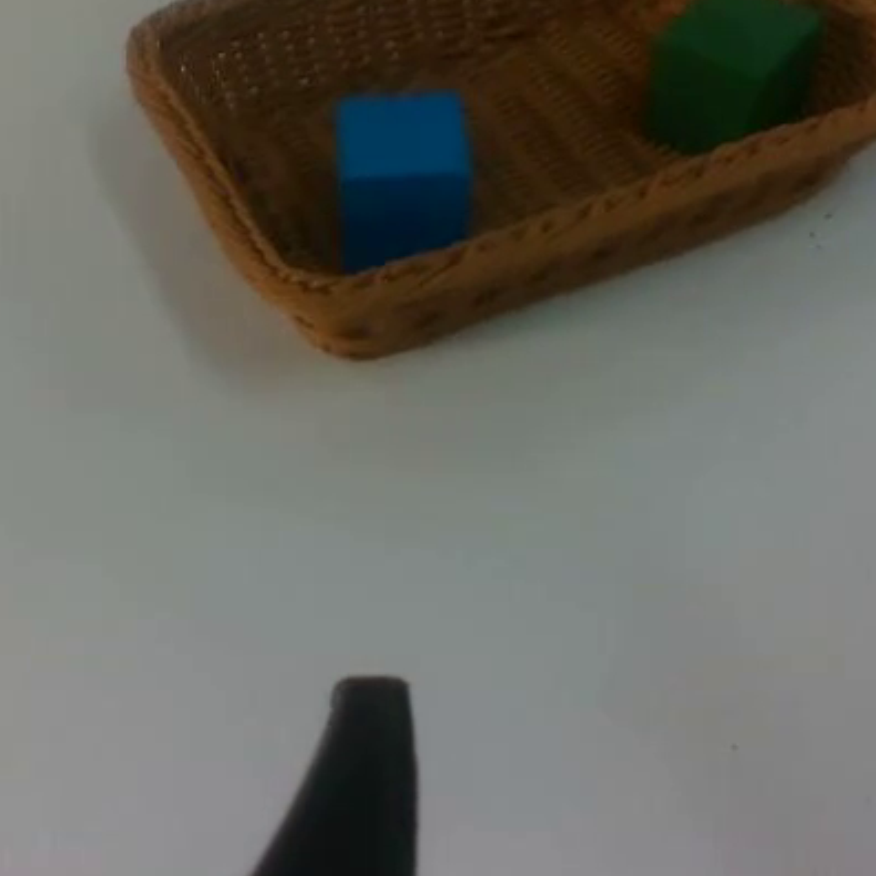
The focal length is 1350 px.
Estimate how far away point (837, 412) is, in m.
0.499
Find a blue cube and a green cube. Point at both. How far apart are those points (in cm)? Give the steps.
Blue cube: pixel (405, 149), depth ≈ 50.8 cm
Green cube: pixel (735, 60), depth ≈ 53.1 cm
Gap in the image plane ≈ 13.5 cm
Depth gap = 53.1 - 50.8 = 2.3 cm
Total distance = sqrt(gap in the image plane^2 + depth gap^2) = sqrt(13.5^2 + 2.3^2) = 13.7 cm
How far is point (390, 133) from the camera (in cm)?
51.4
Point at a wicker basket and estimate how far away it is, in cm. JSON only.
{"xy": [527, 5], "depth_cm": 62.5}
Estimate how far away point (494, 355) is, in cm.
52.4
